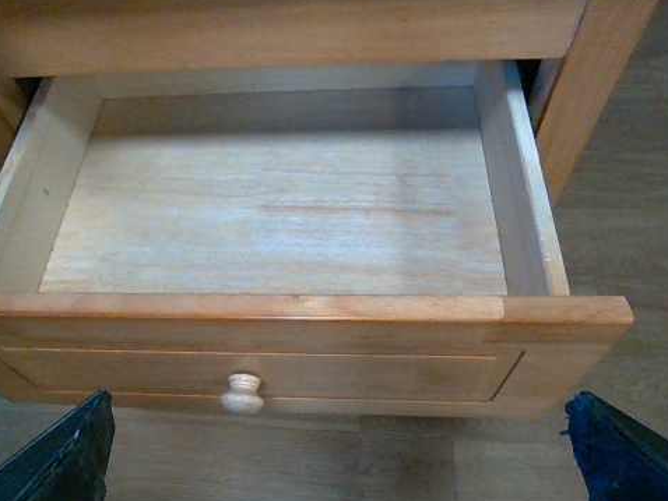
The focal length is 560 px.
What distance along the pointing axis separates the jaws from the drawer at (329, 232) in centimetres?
29.7
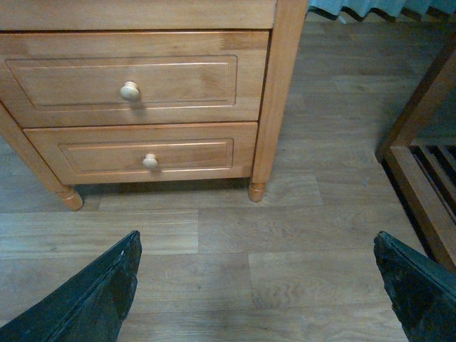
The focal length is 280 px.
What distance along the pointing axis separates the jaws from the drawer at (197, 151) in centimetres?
38.4
